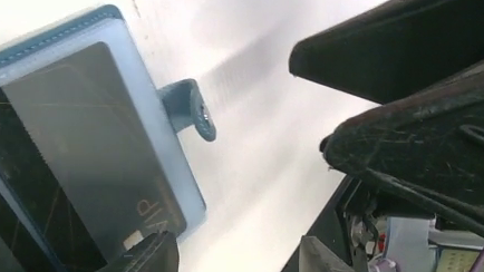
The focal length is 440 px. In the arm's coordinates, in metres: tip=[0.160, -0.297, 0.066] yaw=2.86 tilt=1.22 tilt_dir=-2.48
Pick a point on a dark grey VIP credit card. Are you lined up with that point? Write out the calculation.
Dark grey VIP credit card: at (61, 133)
Spot straight below the gripper: (129, 229)
Error right in the image ~ -0.030 m
Error up in the image ~ 0.036 m
Image right, in the arm's axes = (cos(yaw), sin(yaw)) = (cos(2.86), sin(2.86)) = (-0.961, 0.278)
Image up, in the arm's axes = (-sin(yaw), cos(yaw)) = (-0.278, -0.961)
Move = error right * image right + error up * image up = -0.030 * (-0.961, 0.278) + 0.036 * (-0.278, -0.961) = (0.019, -0.043) m
Goal = tip + move = (0.160, -0.297) + (0.019, -0.043) = (0.179, -0.340) m
Distance to move = sqrt(0.019**2 + (-0.043)**2) = 0.047 m
Lined up (within 0.02 m)? 0.047 >= 0.02, so no
